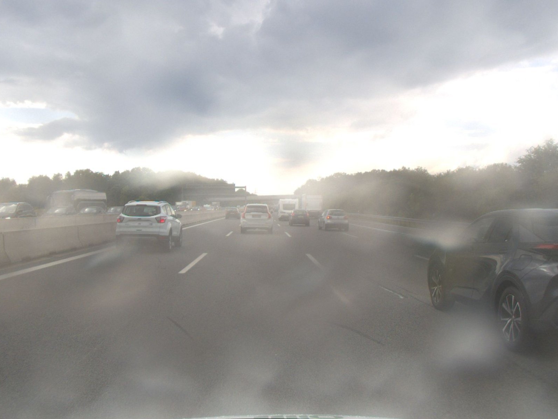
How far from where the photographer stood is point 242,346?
20.5 feet

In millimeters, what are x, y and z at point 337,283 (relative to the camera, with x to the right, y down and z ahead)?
(1188, 1443, 11551)

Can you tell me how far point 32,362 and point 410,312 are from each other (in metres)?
5.36

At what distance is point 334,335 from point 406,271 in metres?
7.66

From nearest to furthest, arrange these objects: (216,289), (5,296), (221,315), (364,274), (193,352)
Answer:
(193,352) < (221,315) < (5,296) < (216,289) < (364,274)

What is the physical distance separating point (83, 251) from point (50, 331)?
504 inches

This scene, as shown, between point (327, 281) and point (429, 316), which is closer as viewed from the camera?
point (429, 316)

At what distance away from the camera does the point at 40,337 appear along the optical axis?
21.6 feet

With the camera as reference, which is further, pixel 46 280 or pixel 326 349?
pixel 46 280

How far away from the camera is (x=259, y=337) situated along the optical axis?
22.1 feet

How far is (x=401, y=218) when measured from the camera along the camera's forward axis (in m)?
58.2

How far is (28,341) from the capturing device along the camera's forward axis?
6436mm

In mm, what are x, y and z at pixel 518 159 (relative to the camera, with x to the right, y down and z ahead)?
(27667, -5554, 65591)

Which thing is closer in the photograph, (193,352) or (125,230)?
(193,352)

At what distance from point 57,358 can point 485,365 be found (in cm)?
433

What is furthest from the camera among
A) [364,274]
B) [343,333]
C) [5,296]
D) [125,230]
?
[125,230]

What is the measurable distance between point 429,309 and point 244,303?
2.92 m

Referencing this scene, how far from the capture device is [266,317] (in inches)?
315

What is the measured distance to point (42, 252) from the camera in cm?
1681

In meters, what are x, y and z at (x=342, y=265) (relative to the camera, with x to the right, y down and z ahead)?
(1.72, 1.45, 15.34)

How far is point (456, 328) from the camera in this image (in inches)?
291

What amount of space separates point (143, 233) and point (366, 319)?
1041 centimetres

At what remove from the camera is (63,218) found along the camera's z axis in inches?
1244
